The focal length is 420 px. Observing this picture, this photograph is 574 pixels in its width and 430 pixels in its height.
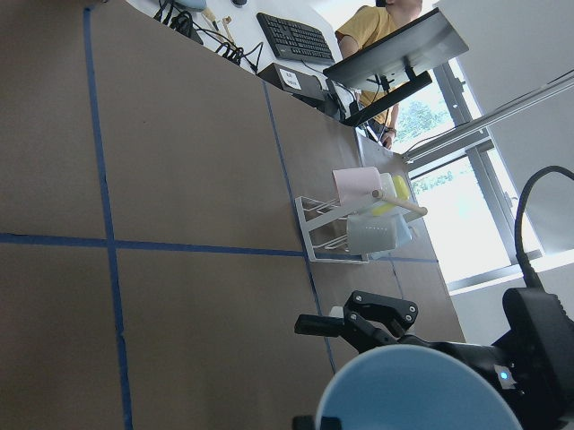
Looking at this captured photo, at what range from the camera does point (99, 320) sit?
435mm

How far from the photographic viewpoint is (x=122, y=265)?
0.480 meters

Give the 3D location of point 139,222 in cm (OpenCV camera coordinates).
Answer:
(-18.4, 0.6, 52.0)

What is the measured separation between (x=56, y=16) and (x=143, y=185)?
0.243 meters

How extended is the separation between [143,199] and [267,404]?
32.6 centimetres

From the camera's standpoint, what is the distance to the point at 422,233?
1413 mm

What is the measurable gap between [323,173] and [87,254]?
2.042 feet

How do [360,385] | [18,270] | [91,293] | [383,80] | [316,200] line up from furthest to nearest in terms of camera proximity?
1. [383,80]
2. [316,200]
3. [91,293]
4. [18,270]
5. [360,385]

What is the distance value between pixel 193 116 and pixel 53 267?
0.347 metres

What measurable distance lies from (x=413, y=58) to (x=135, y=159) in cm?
95.2

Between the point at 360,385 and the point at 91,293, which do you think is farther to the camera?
the point at 91,293

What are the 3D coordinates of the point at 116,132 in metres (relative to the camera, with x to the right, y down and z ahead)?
(-0.223, -0.111, 0.542)

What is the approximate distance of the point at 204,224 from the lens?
609 millimetres

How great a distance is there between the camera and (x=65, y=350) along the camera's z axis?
39.9 cm

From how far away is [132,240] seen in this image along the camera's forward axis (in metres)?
0.502

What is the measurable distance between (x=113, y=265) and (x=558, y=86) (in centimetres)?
137.5

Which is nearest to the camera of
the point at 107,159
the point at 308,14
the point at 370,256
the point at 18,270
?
the point at 18,270

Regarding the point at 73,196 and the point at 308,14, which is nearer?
the point at 73,196

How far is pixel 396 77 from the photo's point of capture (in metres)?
1.330

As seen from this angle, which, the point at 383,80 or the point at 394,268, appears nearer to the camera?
the point at 394,268

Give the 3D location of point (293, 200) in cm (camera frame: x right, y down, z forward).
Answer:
(1.2, -3.5, 83.0)

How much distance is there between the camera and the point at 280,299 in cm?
68.4

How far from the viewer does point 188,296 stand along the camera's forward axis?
53.9cm
